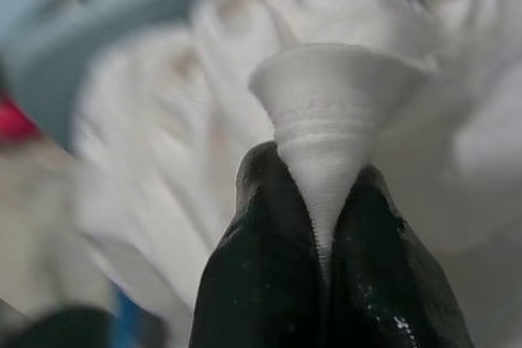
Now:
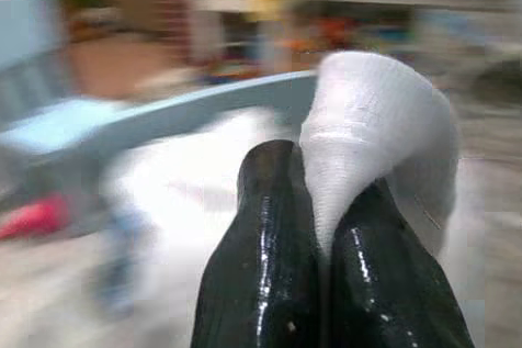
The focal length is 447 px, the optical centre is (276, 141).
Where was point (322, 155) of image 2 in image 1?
moved
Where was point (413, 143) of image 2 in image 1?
moved
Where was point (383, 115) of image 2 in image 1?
moved
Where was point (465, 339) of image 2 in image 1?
on the gripper
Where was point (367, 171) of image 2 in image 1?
moved
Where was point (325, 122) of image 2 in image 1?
moved
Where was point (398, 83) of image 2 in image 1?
moved
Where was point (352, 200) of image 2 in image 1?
on the gripper
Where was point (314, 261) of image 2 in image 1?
on the gripper
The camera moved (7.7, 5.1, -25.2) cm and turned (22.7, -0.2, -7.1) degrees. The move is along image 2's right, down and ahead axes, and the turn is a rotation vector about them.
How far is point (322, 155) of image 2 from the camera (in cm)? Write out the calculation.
Match in image 1: it moved, so can't triangulate
Depth ≈ 7.4 cm
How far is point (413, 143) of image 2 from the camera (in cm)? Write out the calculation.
Match in image 1: it moved, so can't triangulate
Depth ≈ 8.6 cm
